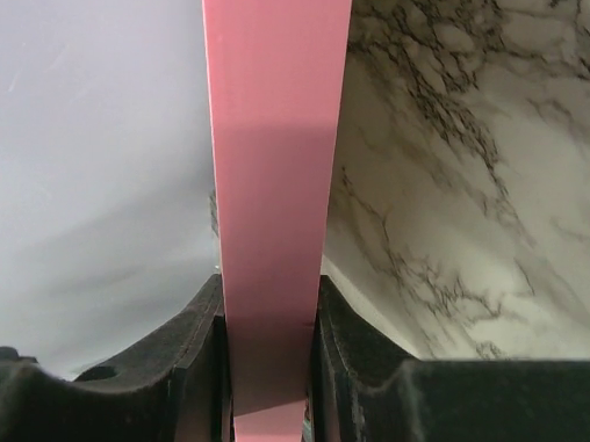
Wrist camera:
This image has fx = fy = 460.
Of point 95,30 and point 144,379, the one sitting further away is point 95,30.
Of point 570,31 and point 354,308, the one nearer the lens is point 570,31.
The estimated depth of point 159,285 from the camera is 0.75m.
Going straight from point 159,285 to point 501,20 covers 0.67m.
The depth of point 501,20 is 0.19m.
